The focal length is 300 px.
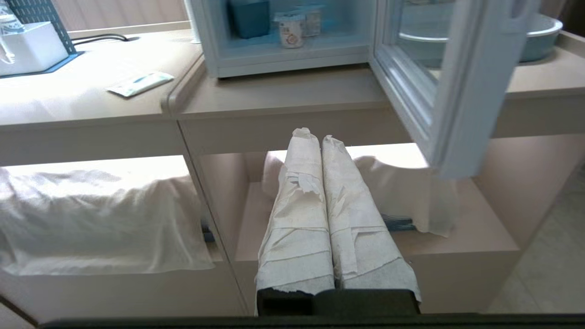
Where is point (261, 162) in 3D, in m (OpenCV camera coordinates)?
(-0.109, -0.008, 1.081)

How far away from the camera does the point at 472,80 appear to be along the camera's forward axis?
0.264 meters

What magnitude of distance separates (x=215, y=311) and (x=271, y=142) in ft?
2.551

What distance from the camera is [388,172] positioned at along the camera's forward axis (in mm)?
777

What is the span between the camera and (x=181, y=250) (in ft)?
2.864

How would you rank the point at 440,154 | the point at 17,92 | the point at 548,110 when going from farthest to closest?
the point at 17,92
the point at 548,110
the point at 440,154

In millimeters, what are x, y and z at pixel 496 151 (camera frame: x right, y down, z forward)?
(628, -43, 904)

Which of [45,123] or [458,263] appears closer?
[45,123]

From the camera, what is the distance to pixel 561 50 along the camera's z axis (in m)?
0.640

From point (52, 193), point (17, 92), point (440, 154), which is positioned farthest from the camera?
point (52, 193)

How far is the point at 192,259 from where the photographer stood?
0.878m

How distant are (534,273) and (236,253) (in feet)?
3.946

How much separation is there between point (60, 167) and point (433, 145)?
1076 millimetres

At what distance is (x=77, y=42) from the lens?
3.412ft

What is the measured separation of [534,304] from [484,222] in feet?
1.724

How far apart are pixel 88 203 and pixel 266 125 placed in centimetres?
66.6

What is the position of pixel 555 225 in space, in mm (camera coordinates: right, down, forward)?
(1199, 272, 1329)

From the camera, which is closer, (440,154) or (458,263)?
(440,154)

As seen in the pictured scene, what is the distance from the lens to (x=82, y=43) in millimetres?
1029

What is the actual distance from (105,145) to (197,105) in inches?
8.47

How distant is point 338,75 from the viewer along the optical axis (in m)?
0.632

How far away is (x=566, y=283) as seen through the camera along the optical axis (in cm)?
115.8

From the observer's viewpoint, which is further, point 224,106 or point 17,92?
point 17,92
